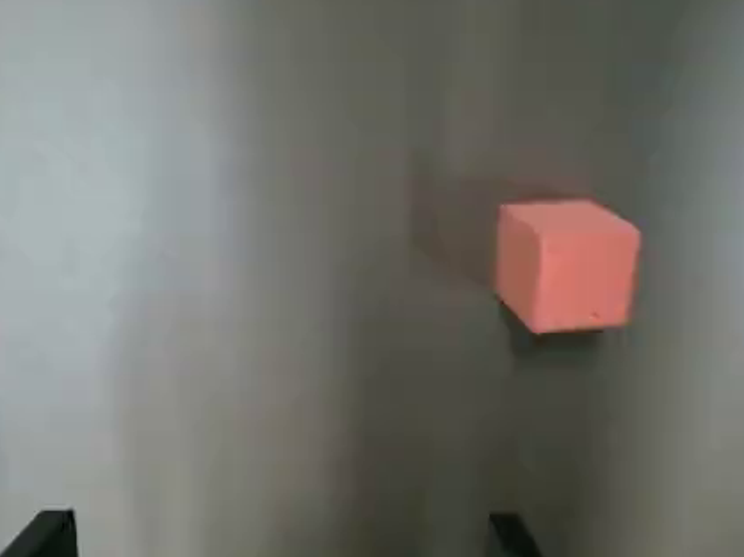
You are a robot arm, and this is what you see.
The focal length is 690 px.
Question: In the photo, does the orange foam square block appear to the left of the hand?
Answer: nope

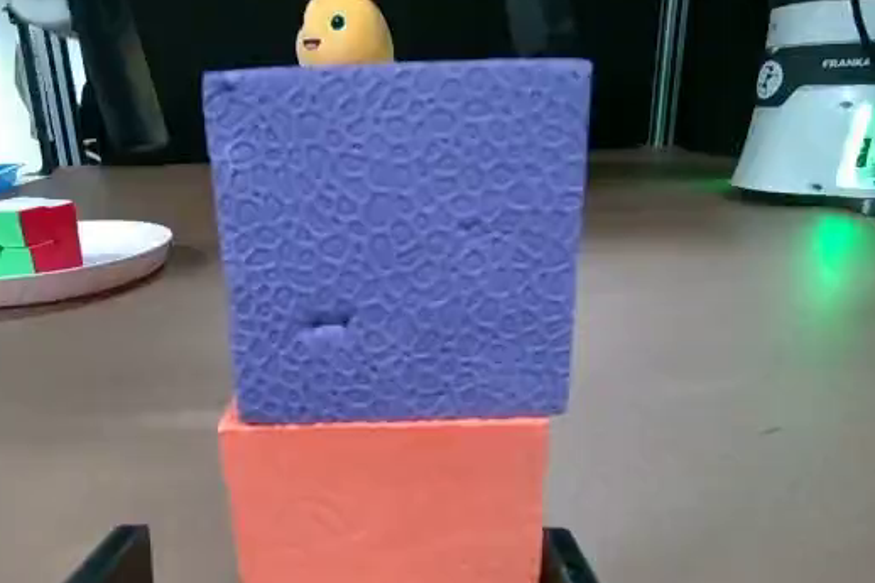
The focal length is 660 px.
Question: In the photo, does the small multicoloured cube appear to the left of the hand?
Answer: yep

